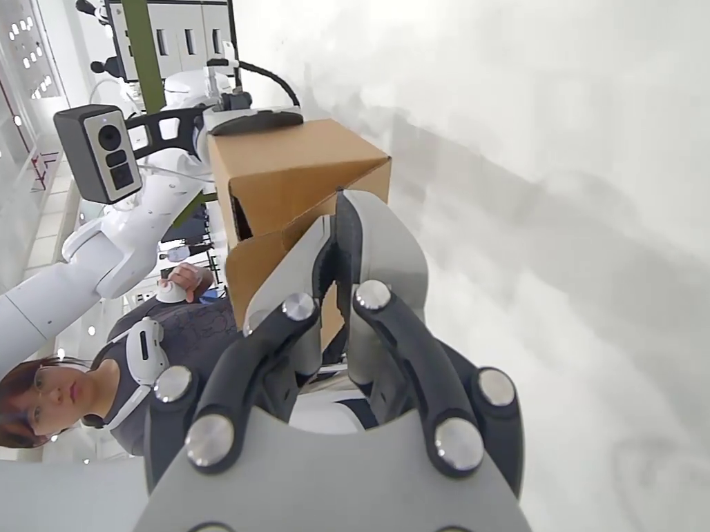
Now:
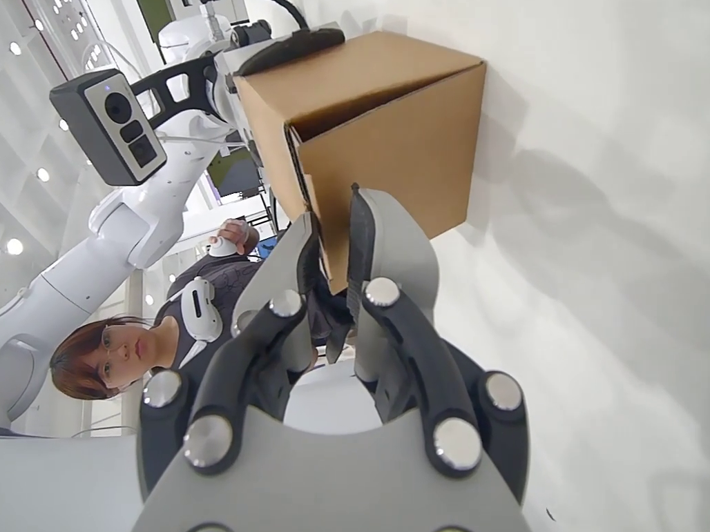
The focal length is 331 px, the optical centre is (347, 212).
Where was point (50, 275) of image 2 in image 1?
[14, 296]
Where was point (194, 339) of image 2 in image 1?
[137, 384]
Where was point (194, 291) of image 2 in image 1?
[142, 332]
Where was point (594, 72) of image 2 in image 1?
[509, 148]
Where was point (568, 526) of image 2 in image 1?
hidden
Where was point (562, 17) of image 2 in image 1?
[493, 119]
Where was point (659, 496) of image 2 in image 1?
[569, 420]
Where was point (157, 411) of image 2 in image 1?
on the gripper
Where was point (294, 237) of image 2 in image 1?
moved
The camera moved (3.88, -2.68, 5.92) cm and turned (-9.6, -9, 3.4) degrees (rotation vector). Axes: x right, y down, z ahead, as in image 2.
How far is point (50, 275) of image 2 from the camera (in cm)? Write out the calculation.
Match in image 1: (14, 296)
Lens distortion: too large to triangulate
Depth ~ 44.7 cm
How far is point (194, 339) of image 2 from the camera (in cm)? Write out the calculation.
Match in image 1: (137, 384)
Lens distortion: too large to triangulate
Depth ~ 81.6 cm
